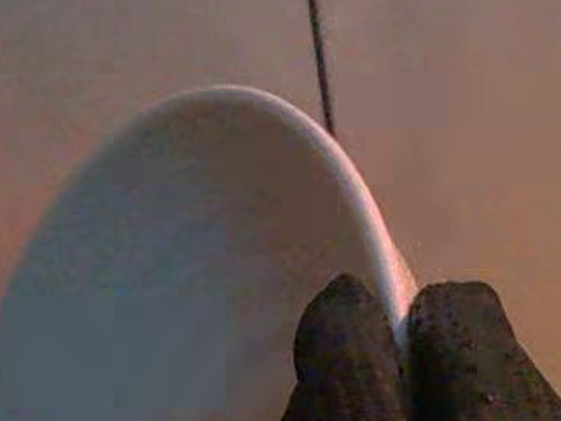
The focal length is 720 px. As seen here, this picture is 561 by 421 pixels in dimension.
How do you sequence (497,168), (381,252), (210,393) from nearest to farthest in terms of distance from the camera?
(381,252) → (210,393) → (497,168)

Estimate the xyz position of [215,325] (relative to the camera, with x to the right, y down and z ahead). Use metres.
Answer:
(-0.016, 0.029, 0.177)

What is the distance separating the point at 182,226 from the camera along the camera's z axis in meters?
0.175

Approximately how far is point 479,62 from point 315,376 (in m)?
0.283

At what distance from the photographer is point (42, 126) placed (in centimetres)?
29.5

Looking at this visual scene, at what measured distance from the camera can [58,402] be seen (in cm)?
19.6

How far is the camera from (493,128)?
1.182 feet

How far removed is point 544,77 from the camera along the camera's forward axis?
1.129 ft

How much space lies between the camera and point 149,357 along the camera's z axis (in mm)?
189

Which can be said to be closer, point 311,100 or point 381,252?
point 381,252

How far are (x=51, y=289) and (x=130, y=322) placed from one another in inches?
0.94

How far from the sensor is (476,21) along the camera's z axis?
31.1cm

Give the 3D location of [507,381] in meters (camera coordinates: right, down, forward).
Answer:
(0.023, 0.017, 0.068)

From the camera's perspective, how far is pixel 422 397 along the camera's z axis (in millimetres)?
75

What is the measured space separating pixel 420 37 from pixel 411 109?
39mm

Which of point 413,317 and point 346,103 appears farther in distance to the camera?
point 346,103

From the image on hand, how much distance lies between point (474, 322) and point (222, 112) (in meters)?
0.083

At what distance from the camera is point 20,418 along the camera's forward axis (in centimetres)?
19.6

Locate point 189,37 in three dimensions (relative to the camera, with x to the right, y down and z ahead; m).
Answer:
(-0.035, -0.066, 0.284)

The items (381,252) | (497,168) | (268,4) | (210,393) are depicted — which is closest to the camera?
(381,252)

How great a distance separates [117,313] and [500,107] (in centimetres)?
23.6

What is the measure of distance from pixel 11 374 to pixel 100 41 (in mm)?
133
